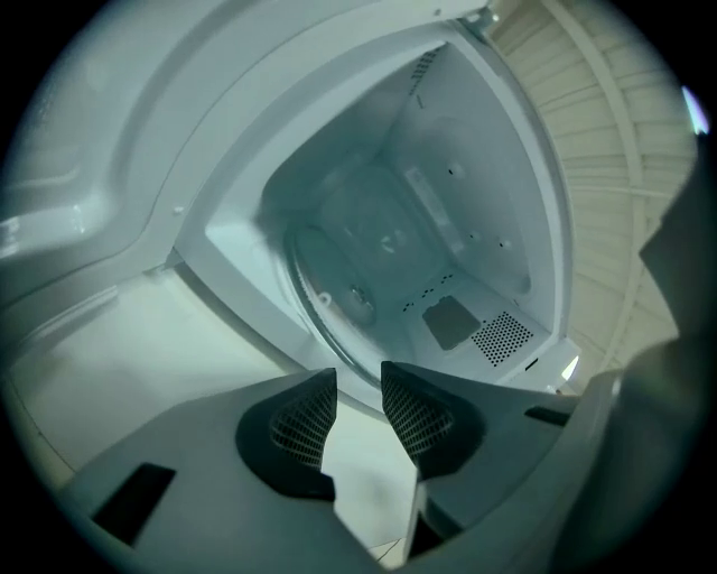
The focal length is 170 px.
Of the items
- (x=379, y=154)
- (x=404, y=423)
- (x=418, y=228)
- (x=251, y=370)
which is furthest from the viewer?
(x=418, y=228)

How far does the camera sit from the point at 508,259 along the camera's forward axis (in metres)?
0.187

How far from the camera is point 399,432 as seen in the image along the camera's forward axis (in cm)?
8.1

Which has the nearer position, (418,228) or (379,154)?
(379,154)

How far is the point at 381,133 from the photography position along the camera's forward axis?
6.90 inches

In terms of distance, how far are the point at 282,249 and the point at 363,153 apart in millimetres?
212

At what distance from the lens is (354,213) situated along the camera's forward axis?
315 mm

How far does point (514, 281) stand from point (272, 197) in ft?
0.997

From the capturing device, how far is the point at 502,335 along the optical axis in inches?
7.34

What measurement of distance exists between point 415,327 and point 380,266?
0.147m

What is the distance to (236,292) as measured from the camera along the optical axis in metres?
0.086

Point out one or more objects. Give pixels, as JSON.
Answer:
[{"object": "clear glass turntable plate", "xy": [334, 276]}]

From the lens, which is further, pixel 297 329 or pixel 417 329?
pixel 417 329

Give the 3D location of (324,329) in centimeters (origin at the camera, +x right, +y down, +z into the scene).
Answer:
(-2.5, 3.0, 11.2)

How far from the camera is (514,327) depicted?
0.180m

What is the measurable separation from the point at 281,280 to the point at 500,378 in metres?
0.251

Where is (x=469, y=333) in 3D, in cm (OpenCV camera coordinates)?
(16.8, 7.3, 22.8)

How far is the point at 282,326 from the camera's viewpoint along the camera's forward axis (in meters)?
0.098
